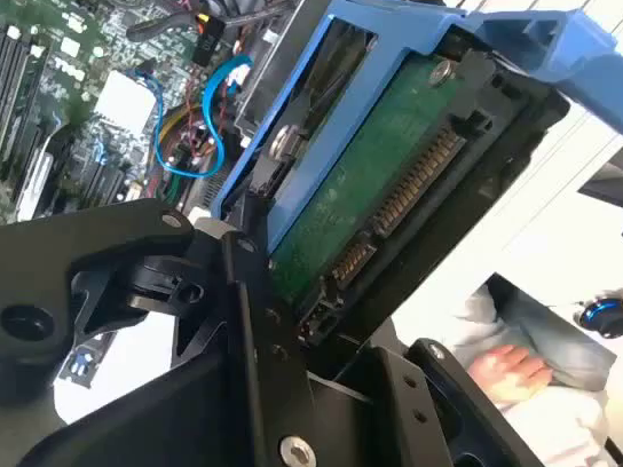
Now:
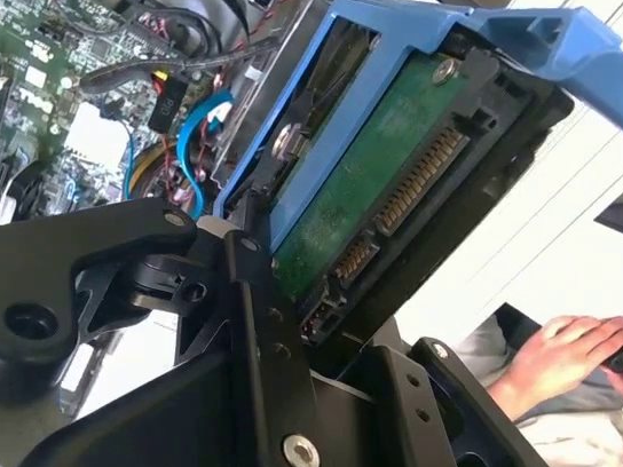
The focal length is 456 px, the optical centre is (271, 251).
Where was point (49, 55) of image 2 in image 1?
[83, 26]
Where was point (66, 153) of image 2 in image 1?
[96, 119]
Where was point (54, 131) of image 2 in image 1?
[85, 97]
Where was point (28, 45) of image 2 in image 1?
[64, 17]
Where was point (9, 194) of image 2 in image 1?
[47, 150]
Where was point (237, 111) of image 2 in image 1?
[254, 75]
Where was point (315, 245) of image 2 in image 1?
moved
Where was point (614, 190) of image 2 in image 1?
[599, 158]
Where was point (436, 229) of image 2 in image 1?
on the gripper
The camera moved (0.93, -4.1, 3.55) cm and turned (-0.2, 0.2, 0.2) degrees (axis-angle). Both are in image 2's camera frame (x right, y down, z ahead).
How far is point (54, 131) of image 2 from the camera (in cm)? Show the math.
In image 1: (85, 97)
Lens distortion: small
Corrected for the turn = (85, 97) rotated by (0.2, -0.2, -0.2) degrees = (82, 96)
Shift in y = 96 - 131 = -35 px
Pixels from centre = 96 - 251 = -155 px
Depth = (focal length · move down - pixels from centre · move ahead) / shift = (456 · (-4.1) - (-155) · 3.55) / (-35) = (-1869.6 - (-550.25)) / (-35) = -1319.35 / (-35) = 37.7 cm
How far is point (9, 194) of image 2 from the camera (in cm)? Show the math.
In image 1: (47, 150)
Lens distortion: small
Corrected for the turn = (47, 150) rotated by (0.2, -0.2, -0.2) degrees = (44, 149)
Shift in y = 149 - 194 = -45 px
Pixels from centre = 149 - 251 = -102 px
Depth = (focal length · move down - pixels from centre · move ahead) / shift = (456 · (-4.1) - (-102) · 3.55) / (-45) = (-1869.6 - (-362.1)) / (-45) = -1507.5 / (-45) = 33.5 cm
